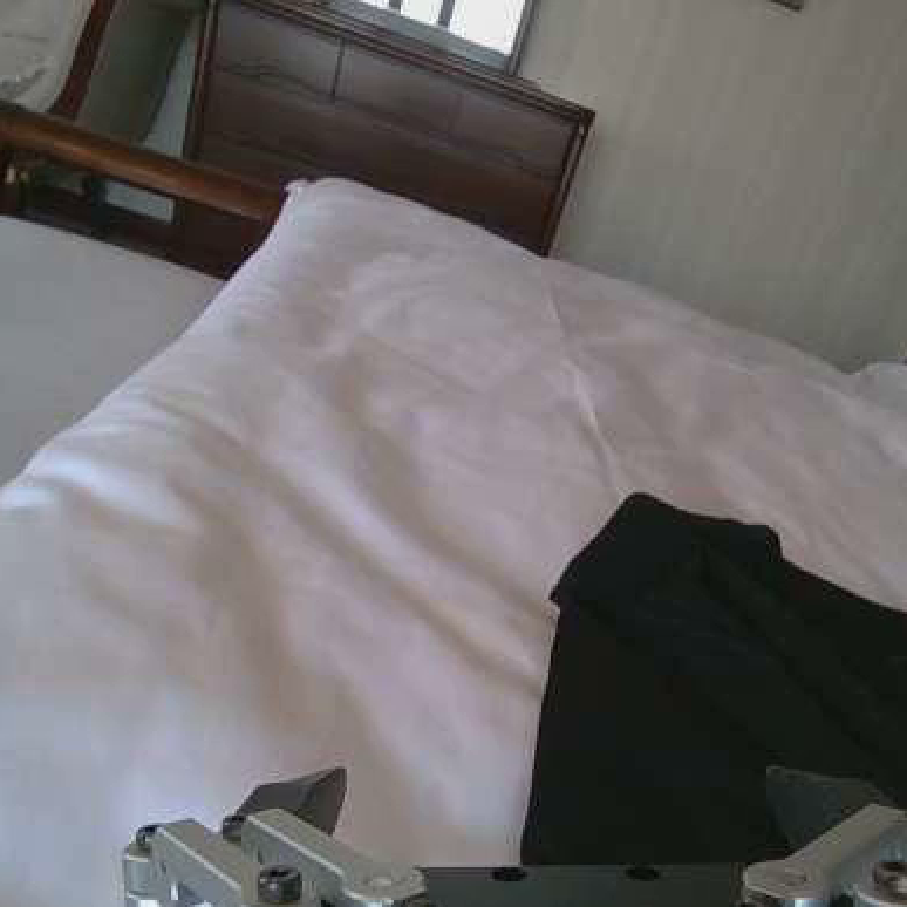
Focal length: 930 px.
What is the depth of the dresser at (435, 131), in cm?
263.4
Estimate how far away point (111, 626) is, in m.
0.300
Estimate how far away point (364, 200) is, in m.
1.317
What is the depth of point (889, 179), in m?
3.286
